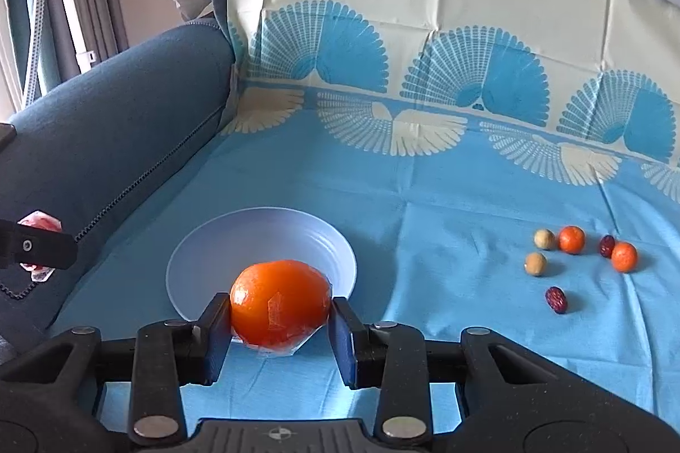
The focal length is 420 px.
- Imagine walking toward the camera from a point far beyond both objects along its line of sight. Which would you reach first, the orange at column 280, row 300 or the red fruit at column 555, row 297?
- the red fruit
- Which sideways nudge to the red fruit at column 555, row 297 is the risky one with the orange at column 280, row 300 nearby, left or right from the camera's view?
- left
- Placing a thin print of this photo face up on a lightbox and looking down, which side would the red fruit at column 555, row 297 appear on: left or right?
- right
